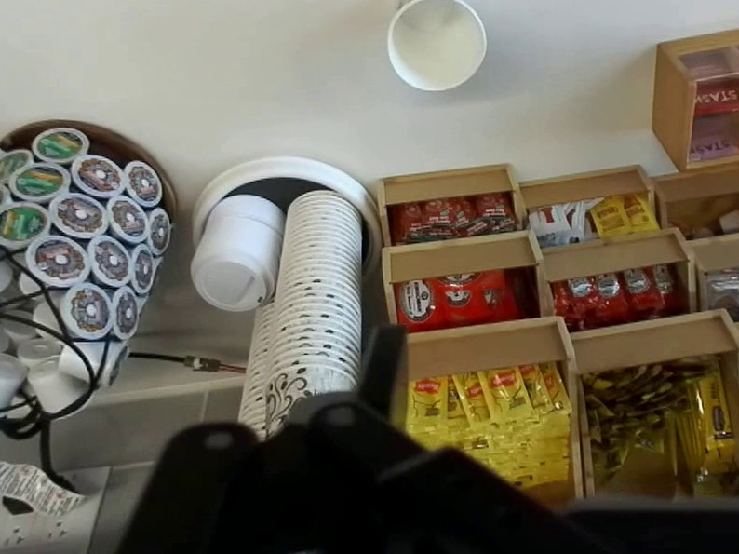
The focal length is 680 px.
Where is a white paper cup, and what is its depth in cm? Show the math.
Pixel: (436, 27)
Endpoints: (393, 67), (465, 2)
Size in pixels = √((465 - 393)² + (67 - 2)²) = 97 px
Real size ≈ 8.3 cm
Distance from the camera = focal length · real size / size in pixels = 680 · 8.3 / 97 = 58.2 cm
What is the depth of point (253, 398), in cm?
67.3
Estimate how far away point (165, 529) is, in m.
0.088
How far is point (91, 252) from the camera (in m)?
0.618
